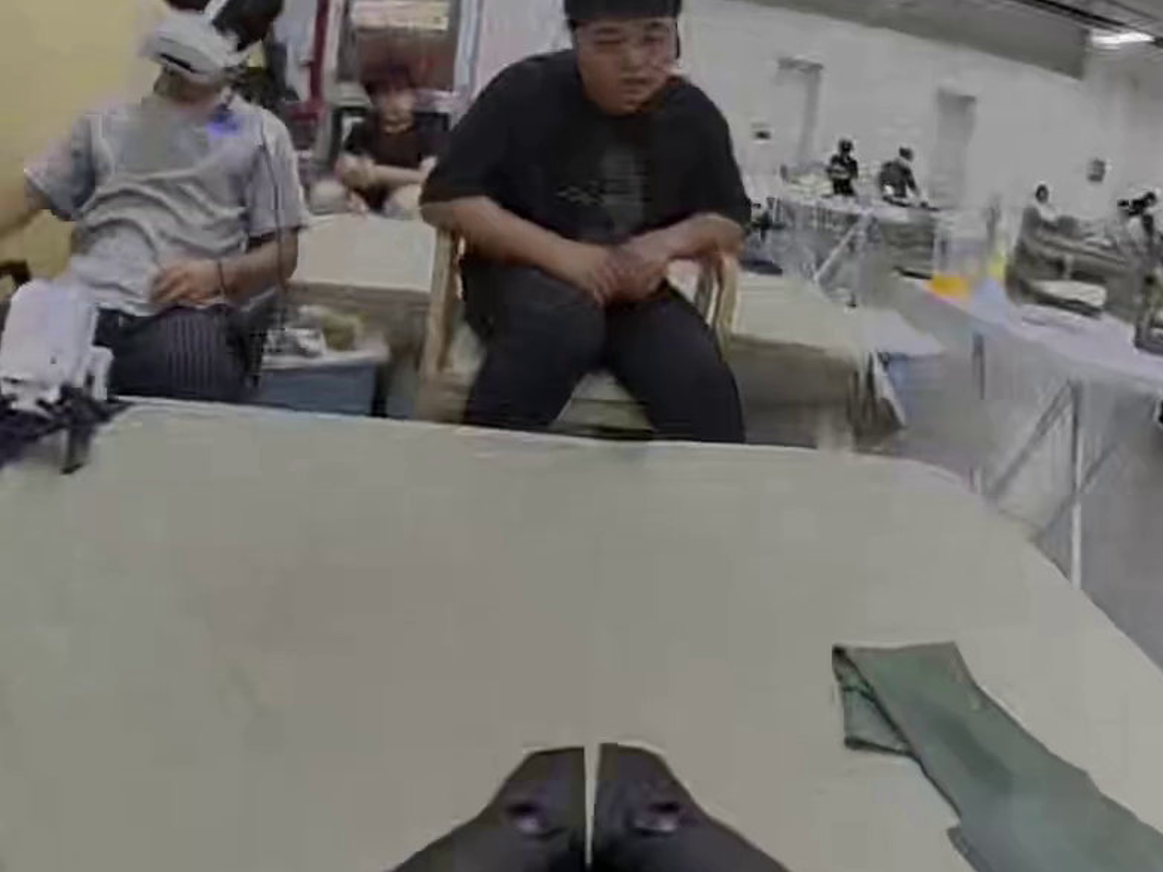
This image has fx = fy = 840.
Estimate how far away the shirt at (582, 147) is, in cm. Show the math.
Physical size ≈ 54.6 cm
Edge pixels: (463, 117), (744, 188)
Apparent size = √((744 - 463)² + (188 - 117)²) = 290 px
Distance from the camera = focal length · physical size / apparent size = 840 · 54.6 / 290 = 158.2 cm
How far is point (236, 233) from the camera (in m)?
1.507
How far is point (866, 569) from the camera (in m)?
0.836
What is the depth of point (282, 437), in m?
1.014
